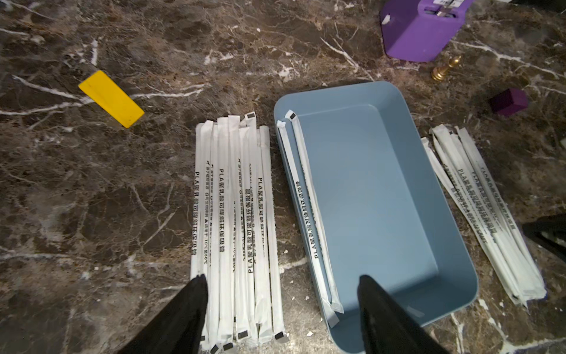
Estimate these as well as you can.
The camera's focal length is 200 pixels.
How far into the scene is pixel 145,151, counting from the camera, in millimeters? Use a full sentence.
Seen from the camera, pixel 145,151 lies at a depth of 249 millimeters.
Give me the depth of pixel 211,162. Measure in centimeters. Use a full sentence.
The depth of pixel 211,162 is 25.2 centimeters.
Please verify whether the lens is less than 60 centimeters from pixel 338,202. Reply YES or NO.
YES
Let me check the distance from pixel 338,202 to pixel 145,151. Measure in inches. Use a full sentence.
Pixel 145,151 lies at a distance from pixel 338,202 of about 10.0 inches.
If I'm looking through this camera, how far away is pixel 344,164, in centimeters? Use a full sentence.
Seen from the camera, pixel 344,164 lies at a depth of 27.6 centimeters.
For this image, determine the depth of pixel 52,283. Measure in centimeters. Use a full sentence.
Along the camera's viewing axis, pixel 52,283 is 20.2 centimeters out.
